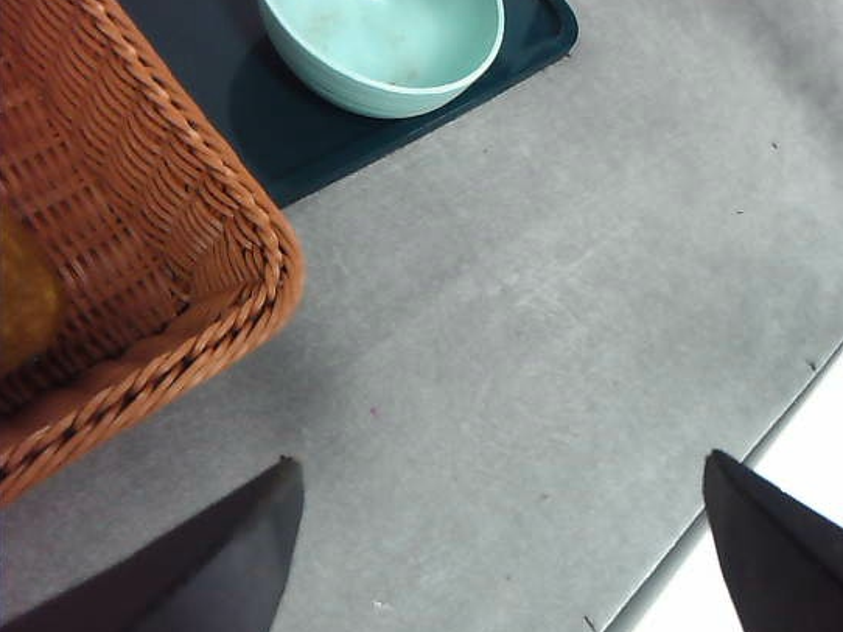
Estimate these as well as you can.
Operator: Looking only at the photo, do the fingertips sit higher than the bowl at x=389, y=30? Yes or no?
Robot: No
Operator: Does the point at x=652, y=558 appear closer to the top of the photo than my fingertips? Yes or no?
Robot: No
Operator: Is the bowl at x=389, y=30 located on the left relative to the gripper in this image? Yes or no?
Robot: Yes
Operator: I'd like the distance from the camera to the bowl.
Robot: 38.5cm
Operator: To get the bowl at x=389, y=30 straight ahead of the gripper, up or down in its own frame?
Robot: Up
